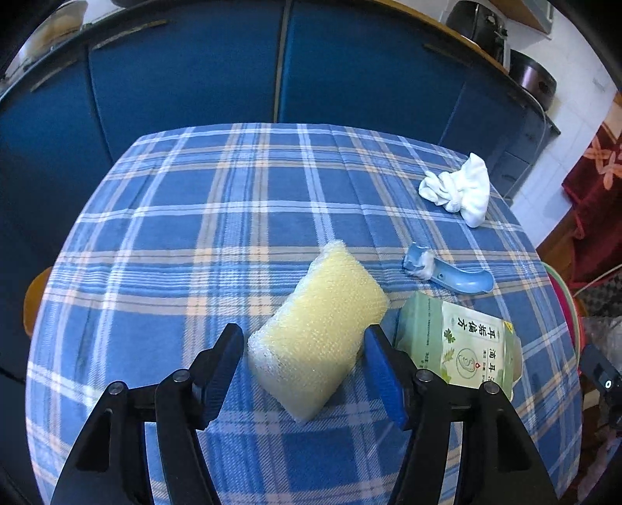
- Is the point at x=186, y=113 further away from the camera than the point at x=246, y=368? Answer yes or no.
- yes
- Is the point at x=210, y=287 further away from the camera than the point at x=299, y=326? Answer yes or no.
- yes
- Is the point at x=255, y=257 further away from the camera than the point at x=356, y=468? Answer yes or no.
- yes
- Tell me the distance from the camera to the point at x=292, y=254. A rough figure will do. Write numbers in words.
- sixteen centimetres
